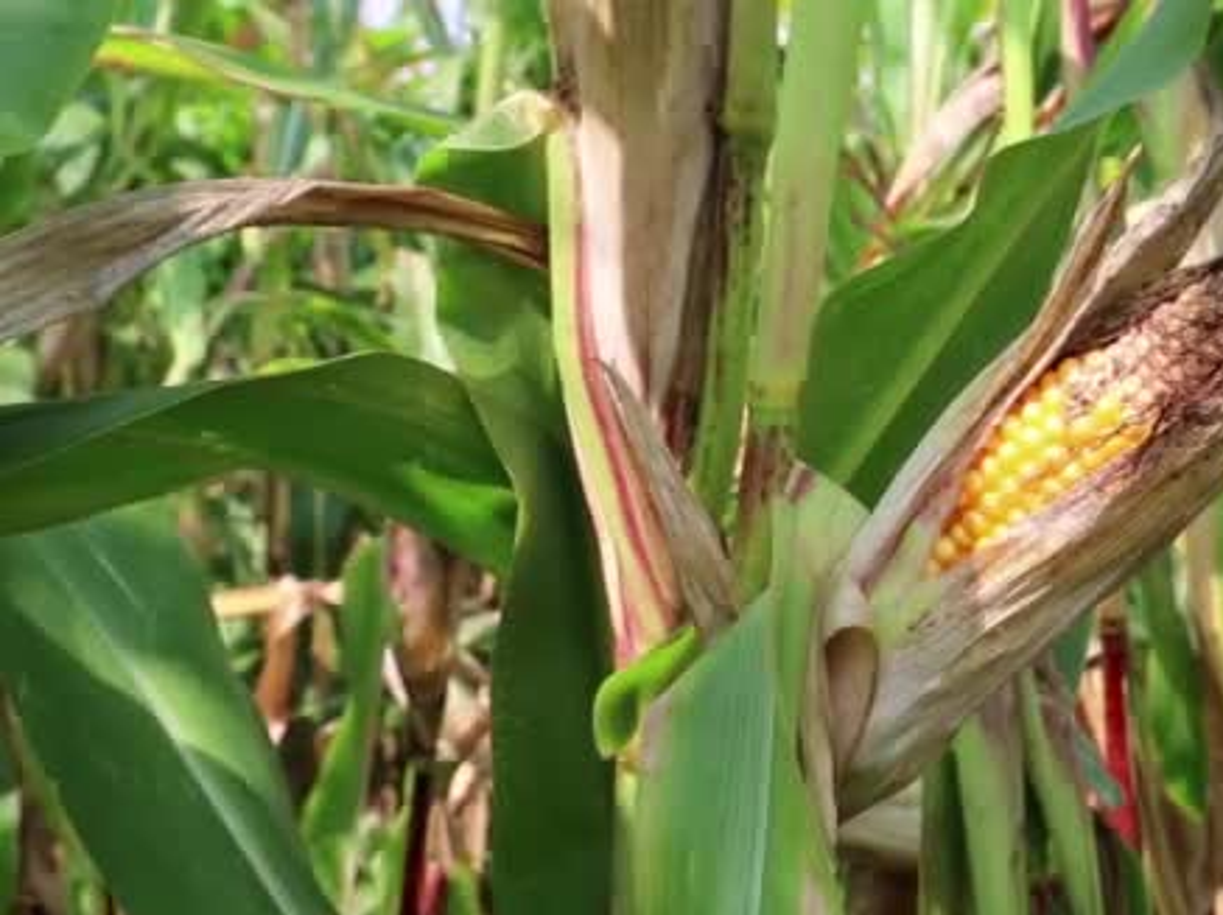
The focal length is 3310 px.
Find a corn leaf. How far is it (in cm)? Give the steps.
Pixel: (936, 314)
Edges: (813, 463), (1090, 127)
Apparent size = sqrt((1090 - 813)**2 + (463 - 127)**2) = 435 px
Actual size ~ 12.6 cm
Distance from the camera = focal length * actual size / apparent size = 3310 * 12.6 / 435 = 95.9 cm
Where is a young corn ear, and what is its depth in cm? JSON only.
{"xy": [1115, 443], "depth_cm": 86.6}
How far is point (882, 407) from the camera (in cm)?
96.1
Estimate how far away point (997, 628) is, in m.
0.86
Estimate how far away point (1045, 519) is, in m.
0.87
